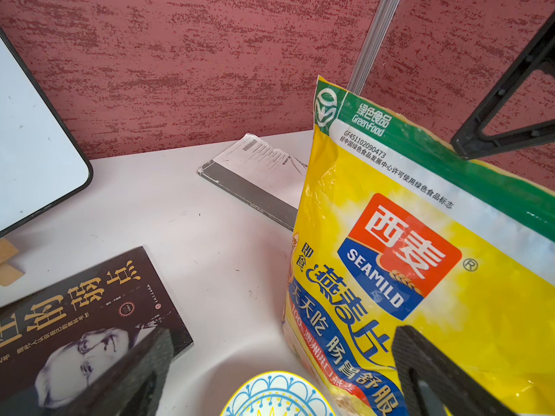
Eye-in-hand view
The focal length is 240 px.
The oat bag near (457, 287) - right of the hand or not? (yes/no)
yes
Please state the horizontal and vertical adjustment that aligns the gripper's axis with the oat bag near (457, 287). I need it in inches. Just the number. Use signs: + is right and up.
(4.3, -0.9)
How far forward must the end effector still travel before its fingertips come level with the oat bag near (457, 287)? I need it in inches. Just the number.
1.9
